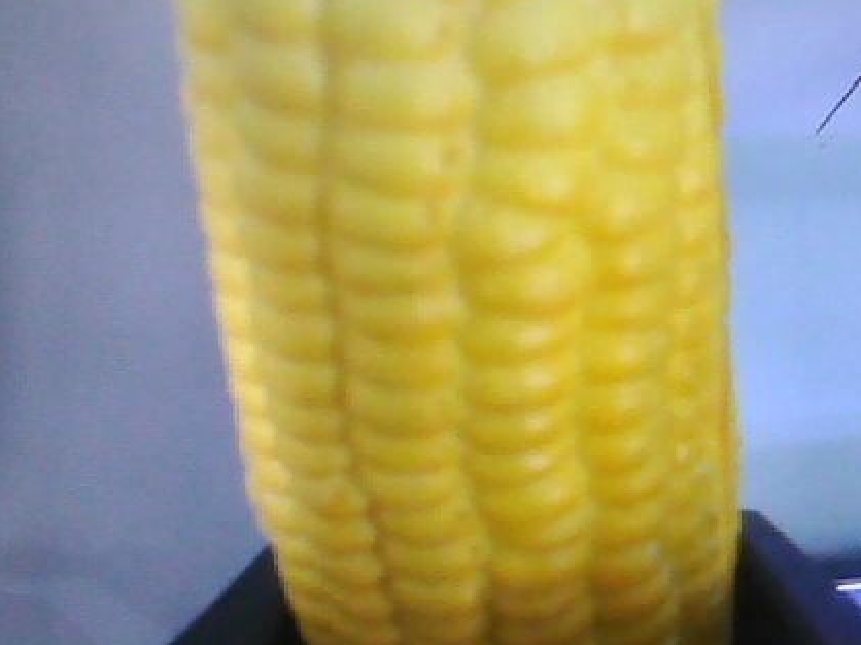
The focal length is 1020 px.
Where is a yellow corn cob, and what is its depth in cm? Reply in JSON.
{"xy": [452, 95], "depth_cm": 7.1}
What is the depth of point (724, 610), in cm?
9.6
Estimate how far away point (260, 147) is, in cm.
7.4
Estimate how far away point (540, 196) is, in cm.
7.4
